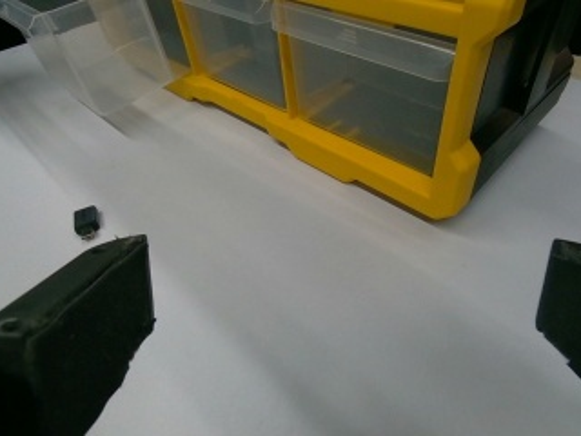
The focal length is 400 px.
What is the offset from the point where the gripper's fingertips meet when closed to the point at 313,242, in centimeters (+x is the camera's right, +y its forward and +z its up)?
(0.1, 12.6, -0.8)

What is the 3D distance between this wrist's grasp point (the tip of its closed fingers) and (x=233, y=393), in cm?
10.9

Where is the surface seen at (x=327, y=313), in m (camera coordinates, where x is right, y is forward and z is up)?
(0.020, 0.203, -0.049)

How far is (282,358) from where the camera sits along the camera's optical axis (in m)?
0.190

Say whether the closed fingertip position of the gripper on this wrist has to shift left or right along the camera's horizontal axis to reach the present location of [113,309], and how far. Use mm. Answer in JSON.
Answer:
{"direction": "left", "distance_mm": 46}

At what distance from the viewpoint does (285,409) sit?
17.4 centimetres

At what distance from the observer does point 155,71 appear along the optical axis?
334 millimetres

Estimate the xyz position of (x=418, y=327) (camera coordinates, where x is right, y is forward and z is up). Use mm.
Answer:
(63, 192, -54)

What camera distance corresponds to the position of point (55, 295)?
0.216ft

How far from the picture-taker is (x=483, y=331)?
18.5cm

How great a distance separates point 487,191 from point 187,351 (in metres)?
0.203

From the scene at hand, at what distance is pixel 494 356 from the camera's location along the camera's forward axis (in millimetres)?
176

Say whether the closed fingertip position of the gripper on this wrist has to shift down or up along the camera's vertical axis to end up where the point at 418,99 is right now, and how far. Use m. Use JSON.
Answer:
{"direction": "up", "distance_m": 0.069}

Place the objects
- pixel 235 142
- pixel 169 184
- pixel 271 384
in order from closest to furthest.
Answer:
pixel 271 384 → pixel 169 184 → pixel 235 142

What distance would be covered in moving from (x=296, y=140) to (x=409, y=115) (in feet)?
0.293

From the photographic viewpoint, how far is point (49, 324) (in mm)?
60

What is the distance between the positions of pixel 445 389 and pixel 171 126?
29.2cm

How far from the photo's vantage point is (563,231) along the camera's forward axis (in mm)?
219

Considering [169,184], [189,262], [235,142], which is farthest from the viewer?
[235,142]

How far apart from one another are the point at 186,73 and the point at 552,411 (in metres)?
0.349

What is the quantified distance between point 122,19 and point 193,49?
0.198ft

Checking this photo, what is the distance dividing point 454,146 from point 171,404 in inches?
7.15

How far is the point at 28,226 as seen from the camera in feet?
0.914

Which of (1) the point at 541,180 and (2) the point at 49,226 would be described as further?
(2) the point at 49,226

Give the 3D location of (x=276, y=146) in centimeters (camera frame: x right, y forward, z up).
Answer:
(-1.0, 30.9, 5.6)

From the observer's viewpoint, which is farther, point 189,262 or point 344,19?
point 189,262

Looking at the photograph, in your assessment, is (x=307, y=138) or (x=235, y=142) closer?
(x=307, y=138)
